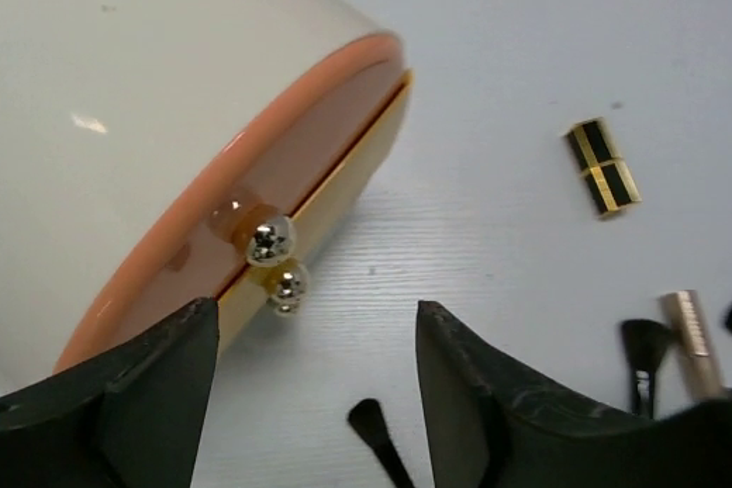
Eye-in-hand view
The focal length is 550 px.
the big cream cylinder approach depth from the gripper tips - 6.7 centimetres.
